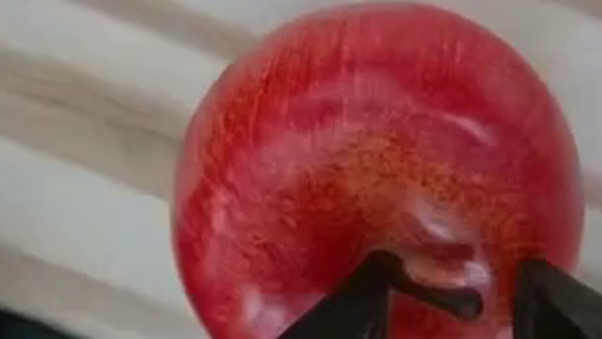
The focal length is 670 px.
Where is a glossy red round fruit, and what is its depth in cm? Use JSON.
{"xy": [381, 181], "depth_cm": 10.1}
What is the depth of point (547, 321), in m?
0.087
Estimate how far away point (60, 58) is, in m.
0.172
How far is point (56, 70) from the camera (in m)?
0.174
